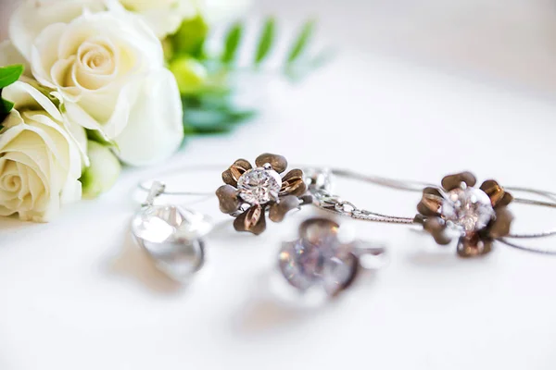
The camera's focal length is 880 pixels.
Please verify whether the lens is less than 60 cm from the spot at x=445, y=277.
Yes
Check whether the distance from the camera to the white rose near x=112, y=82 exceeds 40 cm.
No
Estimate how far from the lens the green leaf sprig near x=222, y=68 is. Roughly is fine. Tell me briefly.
Roughly 38 cm from the viewpoint.
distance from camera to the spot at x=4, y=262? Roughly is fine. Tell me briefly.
Estimated at 29 cm.
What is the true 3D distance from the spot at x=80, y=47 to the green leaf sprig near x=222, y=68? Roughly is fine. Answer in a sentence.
The distance is about 9 cm.
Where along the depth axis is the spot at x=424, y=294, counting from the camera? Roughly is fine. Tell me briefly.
Close to 28 cm.
